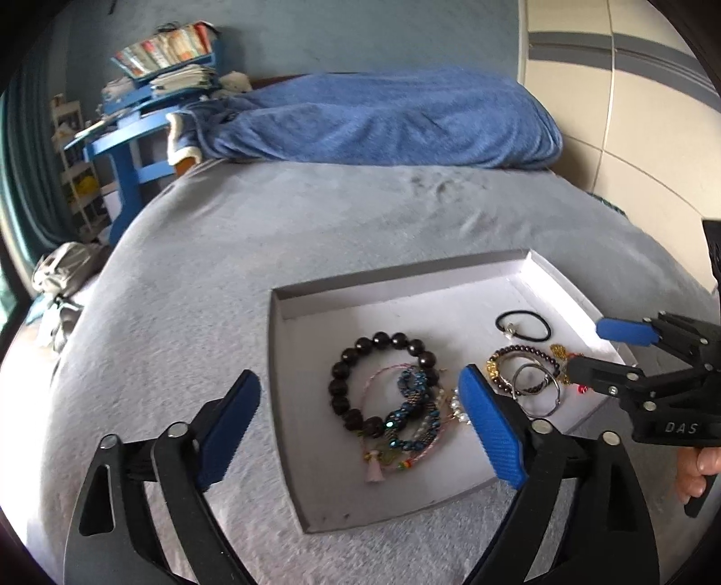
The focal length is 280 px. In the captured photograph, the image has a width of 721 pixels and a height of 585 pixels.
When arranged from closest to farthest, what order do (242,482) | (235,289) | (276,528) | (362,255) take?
(276,528)
(242,482)
(235,289)
(362,255)

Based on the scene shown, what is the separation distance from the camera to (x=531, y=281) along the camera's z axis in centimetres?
28.7

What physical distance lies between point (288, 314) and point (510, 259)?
9.74 inches

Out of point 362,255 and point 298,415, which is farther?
point 362,255

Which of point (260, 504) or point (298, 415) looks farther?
point (298, 415)

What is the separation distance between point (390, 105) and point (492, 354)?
2.977 ft

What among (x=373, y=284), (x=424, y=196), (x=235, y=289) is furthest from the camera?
(x=424, y=196)

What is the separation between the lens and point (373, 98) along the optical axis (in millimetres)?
812

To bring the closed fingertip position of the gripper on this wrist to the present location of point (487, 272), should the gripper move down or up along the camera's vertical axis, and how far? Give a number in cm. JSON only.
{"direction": "up", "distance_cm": 6.2}

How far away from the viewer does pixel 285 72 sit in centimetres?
112.0

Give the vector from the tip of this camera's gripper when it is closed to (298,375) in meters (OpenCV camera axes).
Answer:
(-0.048, 0.025, 0.073)

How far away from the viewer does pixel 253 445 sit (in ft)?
0.522

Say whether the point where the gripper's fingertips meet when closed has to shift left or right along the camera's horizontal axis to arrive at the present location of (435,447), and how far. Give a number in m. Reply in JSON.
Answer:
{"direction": "right", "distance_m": 0.049}

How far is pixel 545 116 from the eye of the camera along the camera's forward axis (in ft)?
2.327

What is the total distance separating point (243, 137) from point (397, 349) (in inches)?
31.85

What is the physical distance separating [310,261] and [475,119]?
32.76 inches

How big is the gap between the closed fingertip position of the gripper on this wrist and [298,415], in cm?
7.9

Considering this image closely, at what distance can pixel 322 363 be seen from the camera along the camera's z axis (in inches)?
8.37

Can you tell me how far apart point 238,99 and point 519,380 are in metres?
1.246

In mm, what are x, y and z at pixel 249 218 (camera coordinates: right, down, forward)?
(-185, -131, 425)

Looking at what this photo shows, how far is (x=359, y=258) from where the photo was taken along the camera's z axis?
33.5cm

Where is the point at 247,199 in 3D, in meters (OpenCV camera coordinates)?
(-0.226, -0.196, 0.496)

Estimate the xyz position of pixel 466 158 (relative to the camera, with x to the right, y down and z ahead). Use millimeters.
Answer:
(341, -450, 768)

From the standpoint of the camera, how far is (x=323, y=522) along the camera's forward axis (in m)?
0.120

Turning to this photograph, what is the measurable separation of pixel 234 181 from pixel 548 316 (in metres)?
0.700

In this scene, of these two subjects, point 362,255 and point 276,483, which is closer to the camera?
point 276,483

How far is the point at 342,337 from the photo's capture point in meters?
0.234
